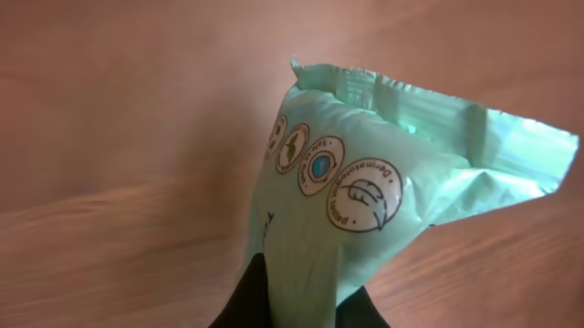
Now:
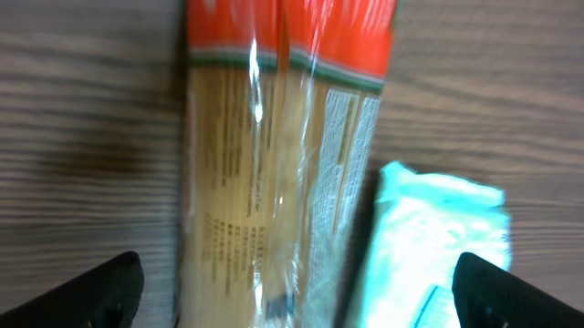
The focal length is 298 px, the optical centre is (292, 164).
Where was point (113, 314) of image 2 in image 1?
on the gripper
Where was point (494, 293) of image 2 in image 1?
on the gripper
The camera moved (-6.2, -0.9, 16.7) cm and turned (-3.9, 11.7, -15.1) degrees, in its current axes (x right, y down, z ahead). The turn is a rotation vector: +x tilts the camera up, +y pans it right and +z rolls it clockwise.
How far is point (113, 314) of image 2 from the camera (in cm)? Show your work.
Same point in image 1: it moves with the camera, so can't triangulate
Estimated depth ~ 8.4 cm
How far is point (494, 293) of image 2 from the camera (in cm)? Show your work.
Same point in image 1: it moves with the camera, so can't triangulate
Estimated depth ~ 7.1 cm
